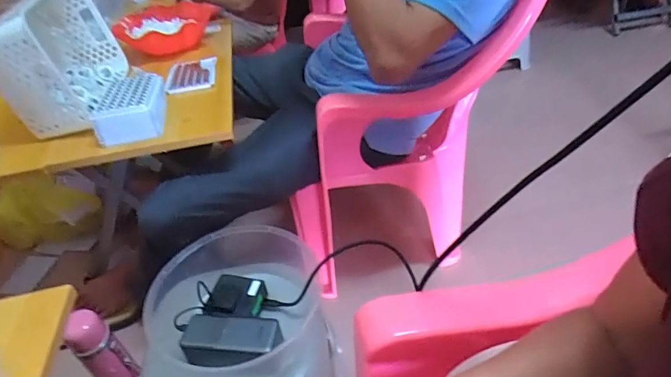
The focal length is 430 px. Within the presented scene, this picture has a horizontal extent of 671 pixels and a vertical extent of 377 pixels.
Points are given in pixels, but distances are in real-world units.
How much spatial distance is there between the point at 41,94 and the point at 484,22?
69.7 centimetres

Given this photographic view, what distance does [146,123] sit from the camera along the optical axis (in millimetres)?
680

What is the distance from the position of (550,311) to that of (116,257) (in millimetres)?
988

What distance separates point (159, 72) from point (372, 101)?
0.542 meters

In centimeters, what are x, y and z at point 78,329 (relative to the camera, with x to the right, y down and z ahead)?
(-42.0, 23.1, 69.0)

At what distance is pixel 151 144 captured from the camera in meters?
0.676

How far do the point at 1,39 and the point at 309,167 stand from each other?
19.75 inches

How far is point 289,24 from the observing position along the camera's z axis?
2.565 metres

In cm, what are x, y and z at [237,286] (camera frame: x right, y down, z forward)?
(-15.0, 14.9, 65.2)

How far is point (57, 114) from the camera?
2.263 ft

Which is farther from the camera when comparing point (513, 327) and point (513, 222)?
point (513, 222)

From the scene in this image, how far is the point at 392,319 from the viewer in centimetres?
39.9

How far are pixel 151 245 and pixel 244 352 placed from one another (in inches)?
12.05

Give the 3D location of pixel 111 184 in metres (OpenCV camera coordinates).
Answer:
(-0.482, -0.008, 0.914)

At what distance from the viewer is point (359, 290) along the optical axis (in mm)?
1049

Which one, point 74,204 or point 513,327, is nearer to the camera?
point 513,327

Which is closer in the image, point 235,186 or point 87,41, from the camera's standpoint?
point 235,186

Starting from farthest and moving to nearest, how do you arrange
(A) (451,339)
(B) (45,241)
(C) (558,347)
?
(B) (45,241) > (A) (451,339) > (C) (558,347)

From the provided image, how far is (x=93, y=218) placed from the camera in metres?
1.170

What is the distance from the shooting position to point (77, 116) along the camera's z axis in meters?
0.704

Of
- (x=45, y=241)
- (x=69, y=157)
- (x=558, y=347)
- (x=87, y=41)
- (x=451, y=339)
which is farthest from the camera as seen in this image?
(x=45, y=241)

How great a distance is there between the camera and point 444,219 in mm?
1013

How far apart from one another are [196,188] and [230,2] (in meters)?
0.768
